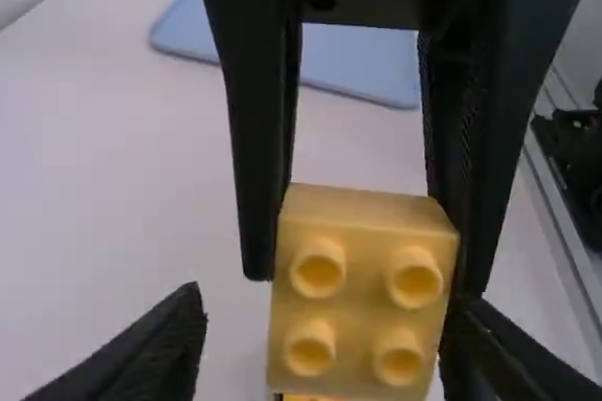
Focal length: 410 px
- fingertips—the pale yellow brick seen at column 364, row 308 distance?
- Roughly 25 mm
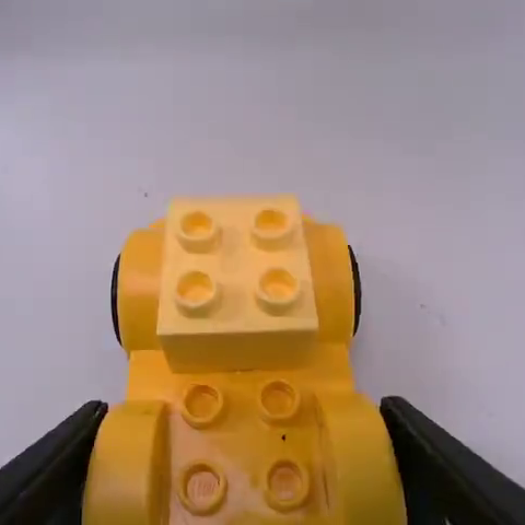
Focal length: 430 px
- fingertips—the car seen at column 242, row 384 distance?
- Roughly 14 mm
